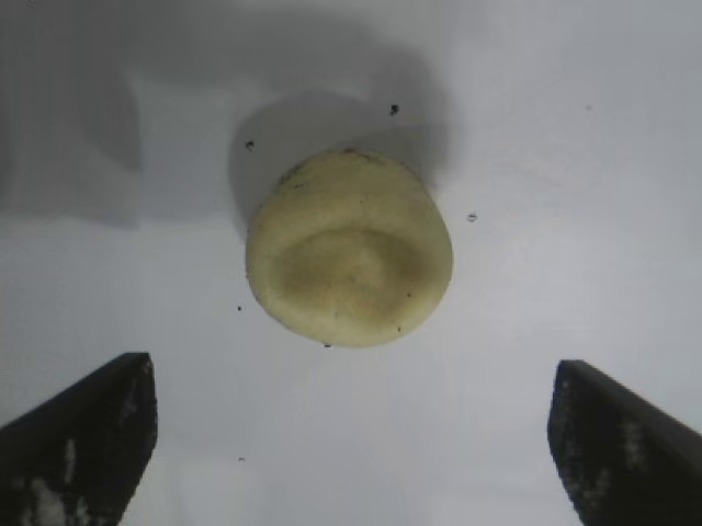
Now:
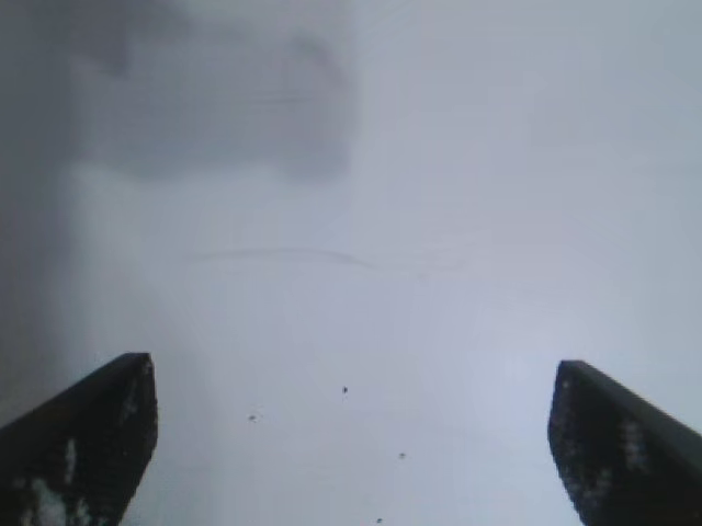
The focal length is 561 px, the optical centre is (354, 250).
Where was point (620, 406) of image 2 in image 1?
on the gripper
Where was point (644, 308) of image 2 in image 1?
out of view
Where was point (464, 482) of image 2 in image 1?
[568, 235]
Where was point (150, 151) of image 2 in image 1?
out of view
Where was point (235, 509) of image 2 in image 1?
[228, 256]
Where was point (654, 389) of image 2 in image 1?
out of view
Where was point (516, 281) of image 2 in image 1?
out of view
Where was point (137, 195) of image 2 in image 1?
out of view
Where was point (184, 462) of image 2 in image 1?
[153, 182]
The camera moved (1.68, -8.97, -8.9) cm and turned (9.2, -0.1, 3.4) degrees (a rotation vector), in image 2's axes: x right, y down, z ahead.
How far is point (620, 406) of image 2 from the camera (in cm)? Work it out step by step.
Same point in image 1: it moves with the camera, so can't triangulate
Estimated depth ≈ 9.7 cm
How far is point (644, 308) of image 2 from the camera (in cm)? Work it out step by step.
Same point in image 1: out of view, so can't triangulate
Estimated depth ≈ 25.7 cm
